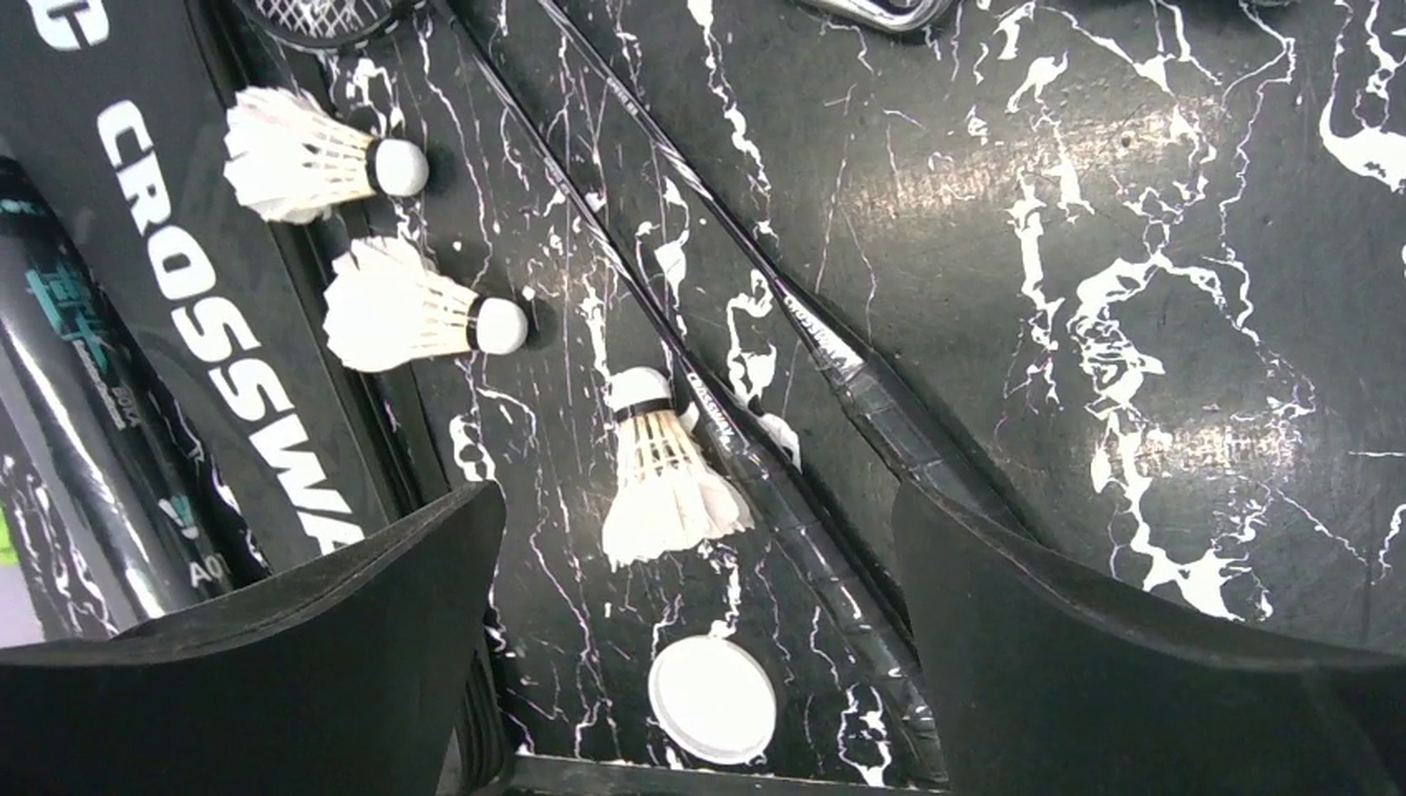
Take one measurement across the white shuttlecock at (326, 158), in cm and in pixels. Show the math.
True size ≈ 8.8 cm
Edge pixels: (230, 152), (426, 166)
Size in the image = √((426 − 230)² + (166 − 152)²) = 196 px
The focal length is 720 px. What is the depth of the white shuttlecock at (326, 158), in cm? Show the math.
Depth = focal length × true size ÷ size in the image = 720 × 8.8 ÷ 196 = 32.3 cm
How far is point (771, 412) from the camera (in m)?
0.314
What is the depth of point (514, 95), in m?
0.334
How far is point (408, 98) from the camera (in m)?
0.360
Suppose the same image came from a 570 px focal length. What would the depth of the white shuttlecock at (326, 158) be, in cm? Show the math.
Depth = focal length × true size ÷ size in the image = 570 × 8.8 ÷ 196 = 25.6 cm
